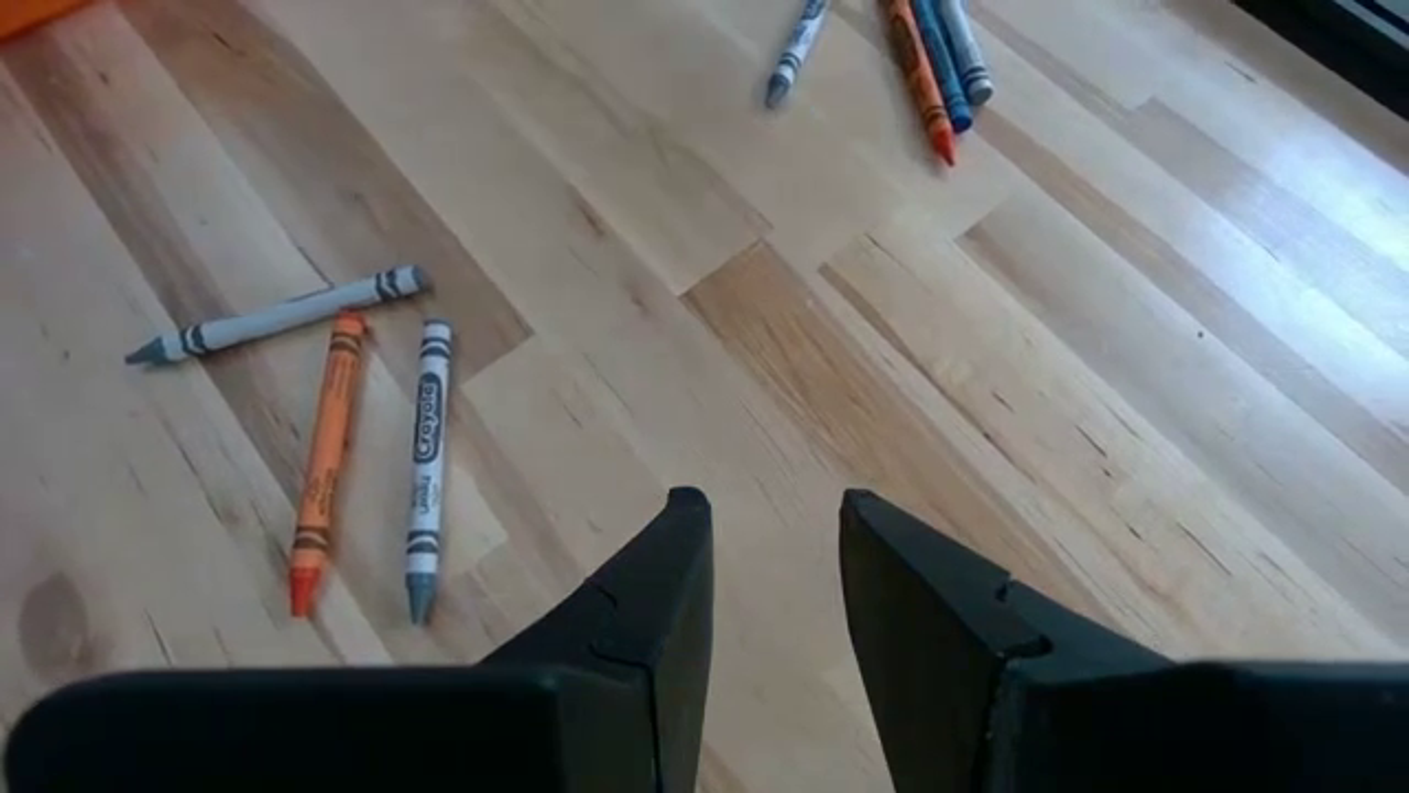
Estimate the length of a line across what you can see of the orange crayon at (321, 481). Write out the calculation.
Real size ~ 9.4 cm
Endpoints: (298, 616), (352, 310)
Size in pixels = sqrt((352 - 298)**2 + (616 - 310)**2) = 311 px
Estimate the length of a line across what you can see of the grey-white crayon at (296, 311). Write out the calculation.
Real size ~ 9.5 cm
Endpoints: (126, 360), (424, 275)
Size in pixels = sqrt((424 - 126)**2 + (360 - 275)**2) = 310 px
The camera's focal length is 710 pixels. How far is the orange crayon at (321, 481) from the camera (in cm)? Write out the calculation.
Depth = focal length * real size / size in pixels = 710 * 9.4 / 311 = 21.5 cm
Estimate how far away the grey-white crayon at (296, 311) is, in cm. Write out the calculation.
Depth = focal length * real size / size in pixels = 710 * 9.5 / 310 = 21.8 cm
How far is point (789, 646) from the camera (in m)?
0.20
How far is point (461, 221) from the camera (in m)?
0.25
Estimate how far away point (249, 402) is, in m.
0.22
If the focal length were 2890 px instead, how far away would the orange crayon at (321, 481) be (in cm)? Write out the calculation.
Depth = focal length * real size / size in pixels = 2890 * 9.4 / 311 = 87.4 cm
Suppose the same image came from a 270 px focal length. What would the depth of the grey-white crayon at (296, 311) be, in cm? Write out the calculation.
Depth = focal length * real size / size in pixels = 270 * 9.5 / 310 = 8.3 cm
